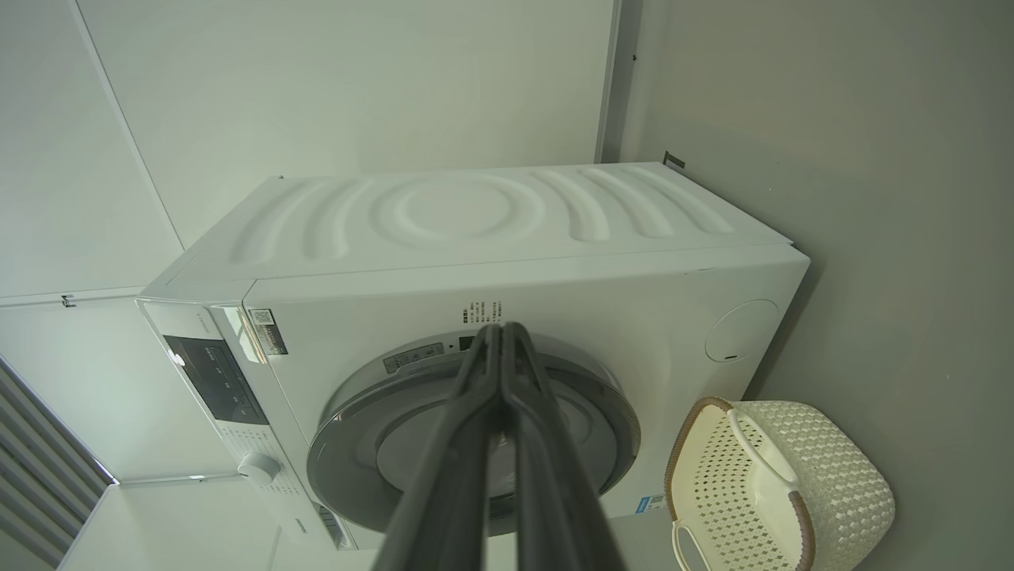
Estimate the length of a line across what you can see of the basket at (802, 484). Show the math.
Physical size ≈ 30.1 cm
Edges: (665, 484), (888, 484)
Apparent size = 888 - 665 = 223 px
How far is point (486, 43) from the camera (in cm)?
85.8
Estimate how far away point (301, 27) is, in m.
0.797
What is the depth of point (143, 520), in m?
1.209
